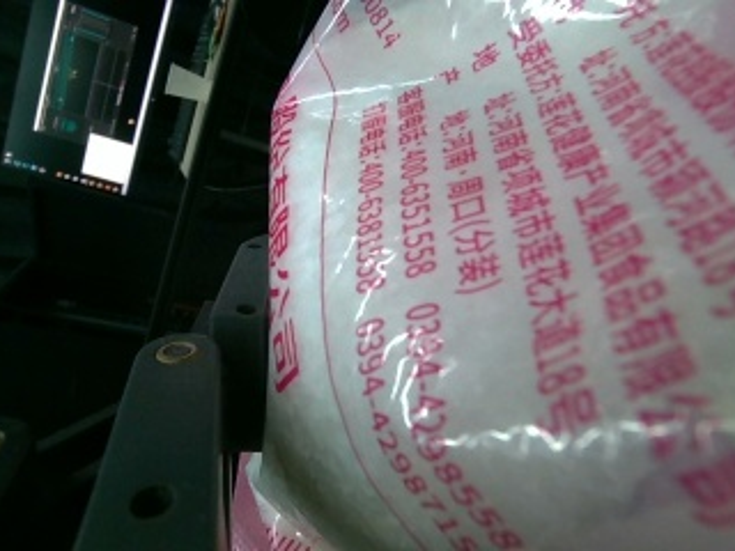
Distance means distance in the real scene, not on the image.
The distance of point (81, 200) from point (520, 136) is about 1.731 m.
The distance of the bag at (556, 285) from point (513, 120) is about 0.028 m.
The distance of point (189, 26) from point (5, 308) is about 0.970 m.
The distance of point (212, 276) from point (377, 255) is about 1.798 m.
